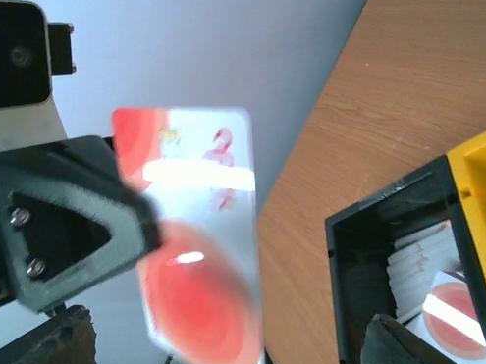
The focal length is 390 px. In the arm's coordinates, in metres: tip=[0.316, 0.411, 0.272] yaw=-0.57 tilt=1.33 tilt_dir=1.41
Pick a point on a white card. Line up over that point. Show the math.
White card: at (203, 255)
Where the gripper would land: (235, 325)
Error right in the image ≈ 0.001 m
Error up in the image ≈ 0.017 m
Image right, in the arm's axes = (cos(yaw), sin(yaw)) = (cos(-0.57), sin(-0.57)) = (0.842, -0.540)
Image up, in the arm's axes = (-sin(yaw), cos(yaw)) = (0.540, 0.842)
Move = error right × image right + error up × image up = 0.001 × (0.842, -0.540) + 0.017 × (0.540, 0.842) = (0.010, 0.014) m
Goal = tip + move = (0.316, 0.411) + (0.010, 0.014) = (0.326, 0.425) m
Distance to move = √(0.010² + 0.014²) = 0.017 m
Lined up already (within 0.02 m)? 0.017 < 0.02, so yes
